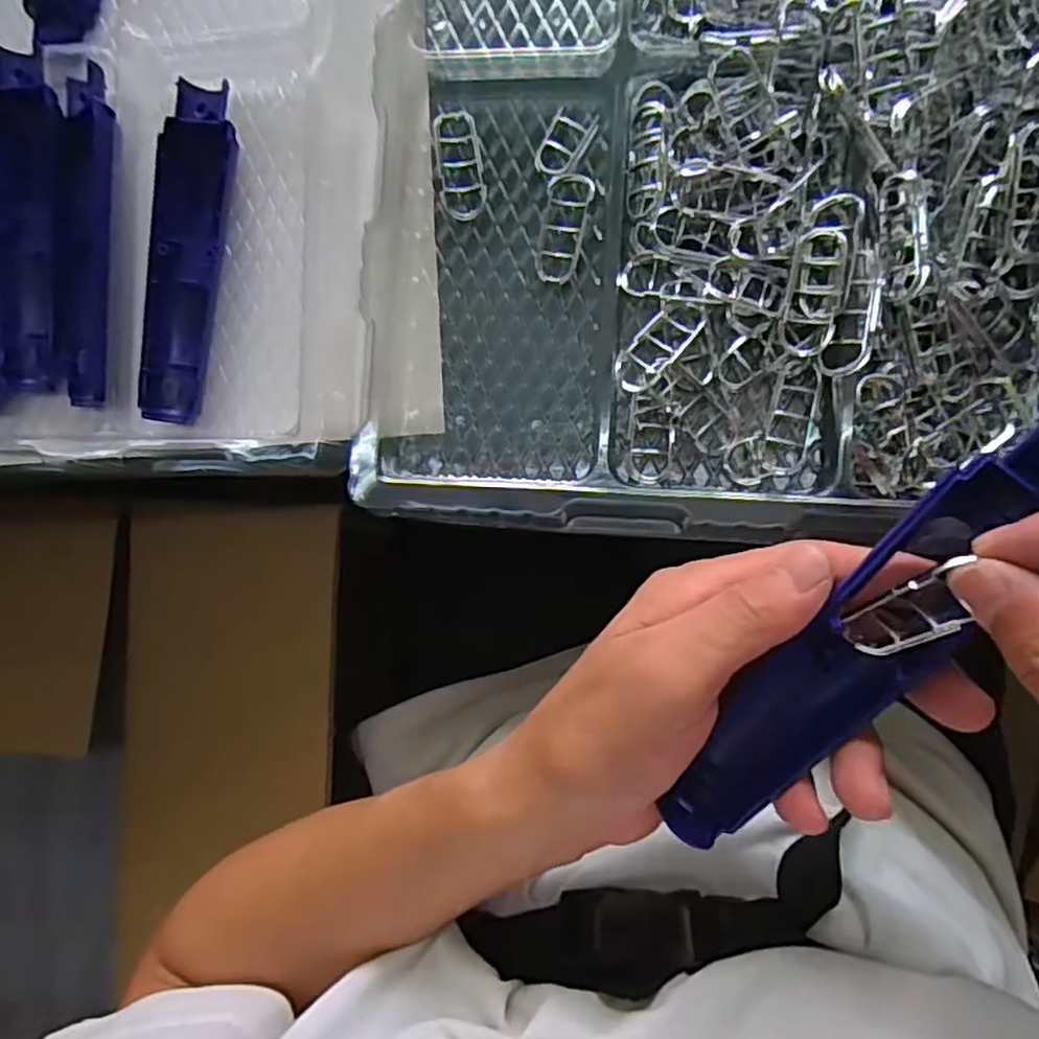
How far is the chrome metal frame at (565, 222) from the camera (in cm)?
34.6
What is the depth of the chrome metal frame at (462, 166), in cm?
35.4
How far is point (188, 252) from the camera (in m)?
0.35
